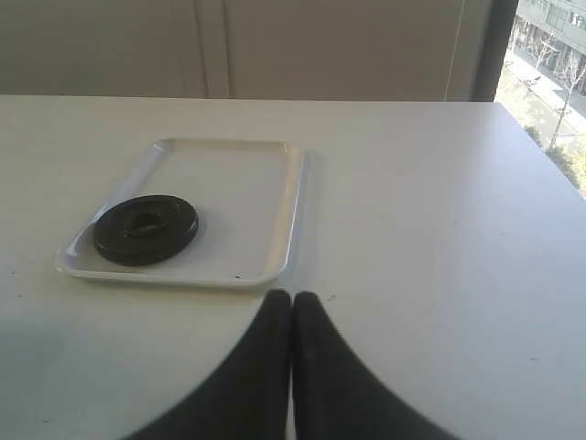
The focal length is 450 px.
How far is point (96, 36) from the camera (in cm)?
77.1
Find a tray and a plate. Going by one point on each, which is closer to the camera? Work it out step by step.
Tray: pixel (248, 187), depth: about 48.4 cm
Plate: pixel (145, 229), depth: about 40.7 cm
Compare the depths: 40.7 < 48.4
Closer to the camera: plate
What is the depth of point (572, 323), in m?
0.32
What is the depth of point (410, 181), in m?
0.48
